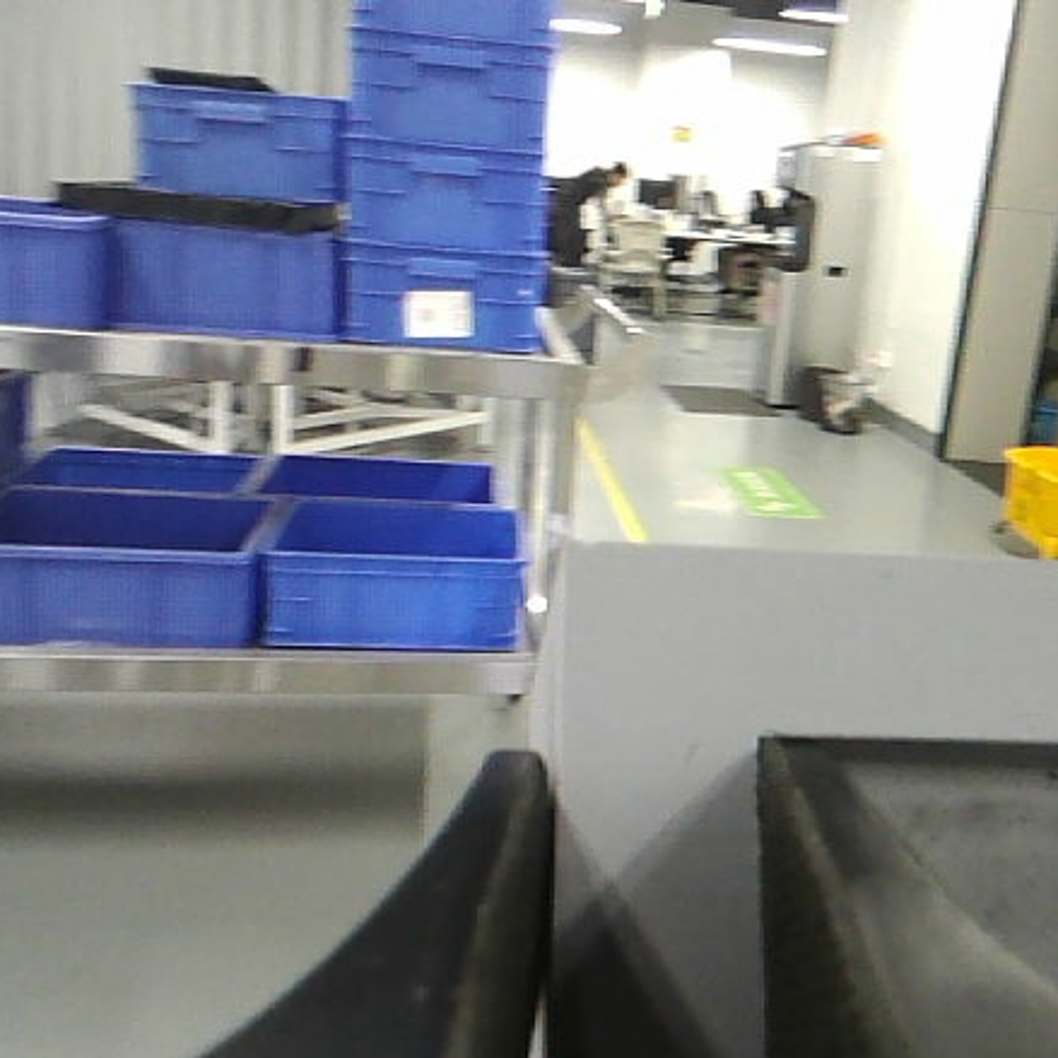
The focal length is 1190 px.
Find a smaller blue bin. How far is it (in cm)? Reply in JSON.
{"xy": [403, 480], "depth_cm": 247.7}
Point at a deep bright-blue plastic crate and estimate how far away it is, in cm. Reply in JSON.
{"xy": [398, 577], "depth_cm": 194.1}
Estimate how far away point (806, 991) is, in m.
0.096
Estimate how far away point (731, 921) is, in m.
0.117
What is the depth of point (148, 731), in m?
2.451
